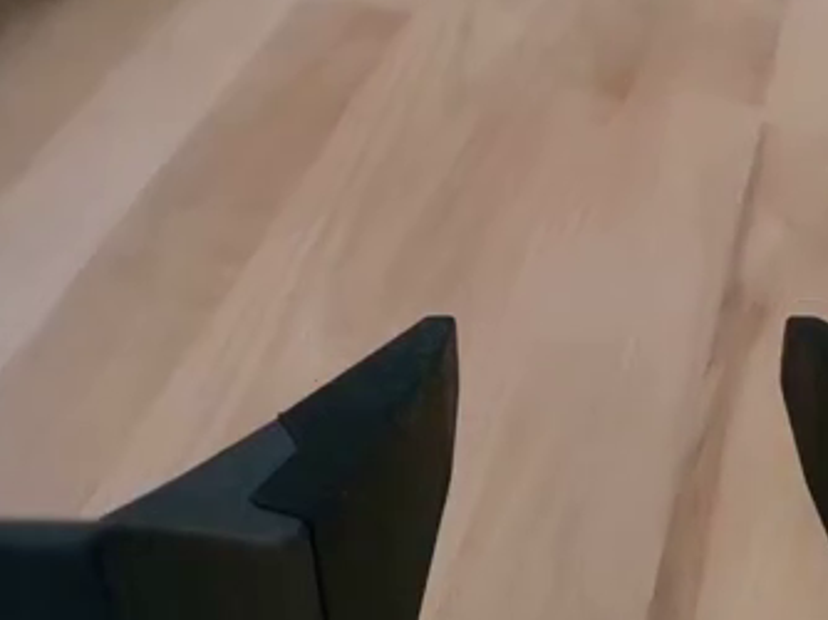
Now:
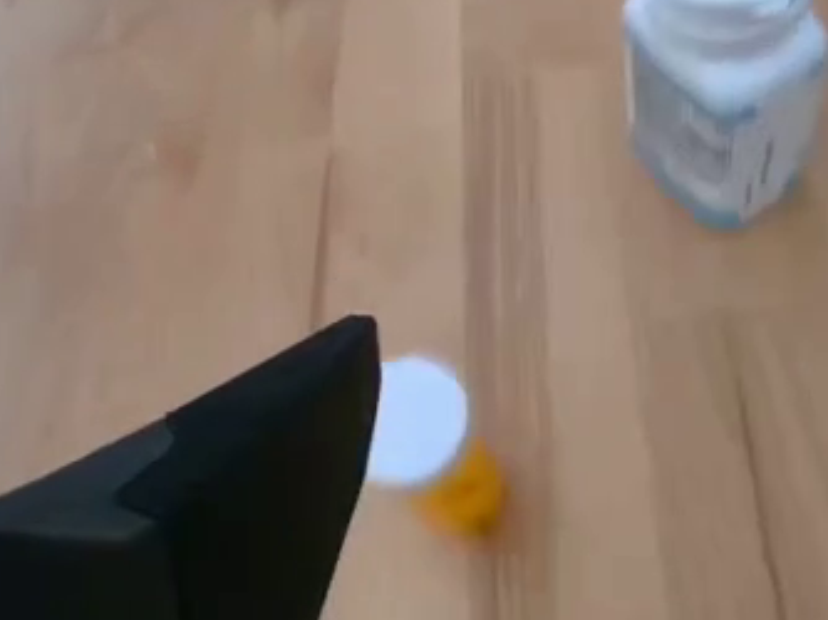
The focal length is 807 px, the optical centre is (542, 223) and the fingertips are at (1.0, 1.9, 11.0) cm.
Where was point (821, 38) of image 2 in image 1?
out of view
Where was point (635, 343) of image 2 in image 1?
out of view
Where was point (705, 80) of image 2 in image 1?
out of view
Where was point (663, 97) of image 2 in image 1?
out of view
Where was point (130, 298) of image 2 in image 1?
[550, 186]
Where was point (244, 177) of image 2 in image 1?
[674, 118]
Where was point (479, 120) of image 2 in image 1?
out of view
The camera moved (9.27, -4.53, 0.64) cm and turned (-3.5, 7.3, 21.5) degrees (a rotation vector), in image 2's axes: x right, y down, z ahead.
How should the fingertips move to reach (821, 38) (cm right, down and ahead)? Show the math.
In image 1: out of view, so can't triangulate
Depth ≈ 19.2 cm
Right of the camera = (x - centre x) × depth / focal length = (821 - 542) × 19.2 / 807 = 6.6 cm
Down from the camera = (y - centre y) × depth / focal length = (38 - 223) × 19.2 / 807 = -4.4 cm
From the fingertips = (right, down, depth) - fingertips = (6.6, -4.4, 19.2) - (1.0, 1.9, 11.0) = (5.6, -6.3, 8.2) cm
Is that point where the fingertips would close? no
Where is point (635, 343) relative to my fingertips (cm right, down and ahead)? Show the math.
In image 1: out of view, so can't triangulate
Depth ≈ 22.1 cm
Right of the camera = (x - centre x) × depth / focal length = (635 - 542) × 22.1 / 807 = 2.5 cm
Down from the camera = (y - centre y) × depth / focal length = (343 - 223) × 22.1 / 807 = 3.3 cm
From the fingertips = (right, down, depth) - fingertips = (2.5, 3.3, 22.1) - (1.0, 1.9, 11.0) = (1.5, 1.4, 11.1) cm
Is that point where the fingertips would close? no
